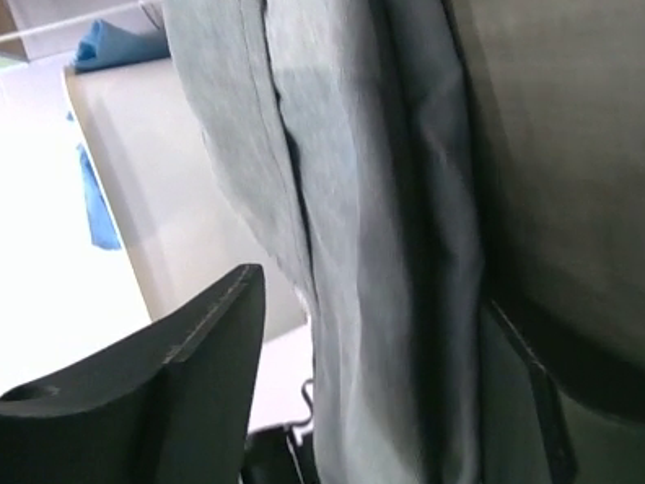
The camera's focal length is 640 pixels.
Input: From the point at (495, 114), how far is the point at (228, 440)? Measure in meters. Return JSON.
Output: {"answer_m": 0.074}
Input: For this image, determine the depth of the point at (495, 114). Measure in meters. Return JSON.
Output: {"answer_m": 0.111}
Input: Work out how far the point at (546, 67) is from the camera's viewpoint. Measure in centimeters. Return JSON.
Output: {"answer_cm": 8.9}
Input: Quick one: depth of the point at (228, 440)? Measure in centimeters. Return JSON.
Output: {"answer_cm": 11.4}
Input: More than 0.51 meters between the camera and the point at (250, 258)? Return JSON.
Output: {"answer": true}
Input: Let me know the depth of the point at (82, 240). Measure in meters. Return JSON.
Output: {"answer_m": 0.875}
